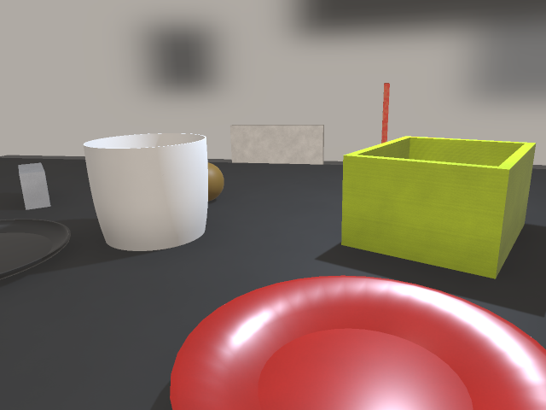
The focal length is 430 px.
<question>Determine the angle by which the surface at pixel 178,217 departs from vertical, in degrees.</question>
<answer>about 6°</answer>
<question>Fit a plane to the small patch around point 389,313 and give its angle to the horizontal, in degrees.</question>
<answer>about 26°</answer>
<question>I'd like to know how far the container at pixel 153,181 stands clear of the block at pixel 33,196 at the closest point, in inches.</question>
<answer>about 5.1 inches</answer>
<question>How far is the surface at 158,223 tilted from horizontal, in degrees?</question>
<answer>about 83°</answer>
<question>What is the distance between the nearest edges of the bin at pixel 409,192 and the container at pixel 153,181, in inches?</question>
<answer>about 4.6 inches</answer>
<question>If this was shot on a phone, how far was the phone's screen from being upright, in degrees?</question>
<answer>about 16°</answer>
